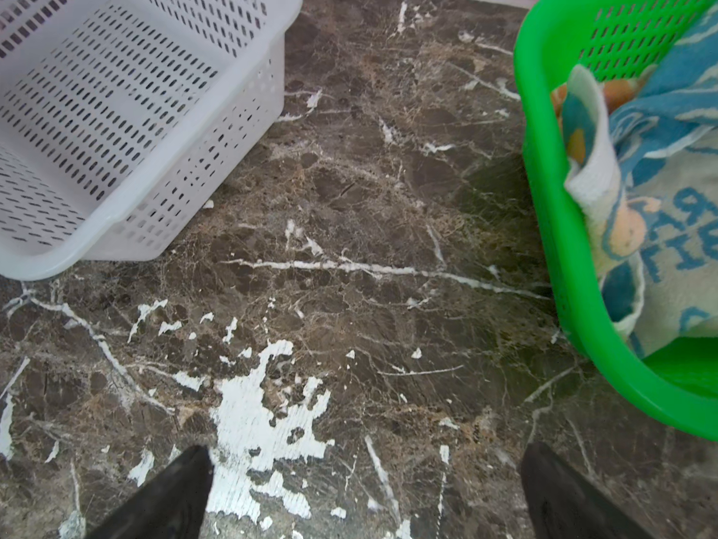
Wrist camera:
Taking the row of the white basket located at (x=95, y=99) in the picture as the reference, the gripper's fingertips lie below it.
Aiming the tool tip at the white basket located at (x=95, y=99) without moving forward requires 11 inches to the left and 4 inches up.
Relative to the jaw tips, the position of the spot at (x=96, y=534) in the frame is lower.
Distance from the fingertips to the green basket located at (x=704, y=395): 7 inches.
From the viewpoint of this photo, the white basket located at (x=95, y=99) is 13 inches away.
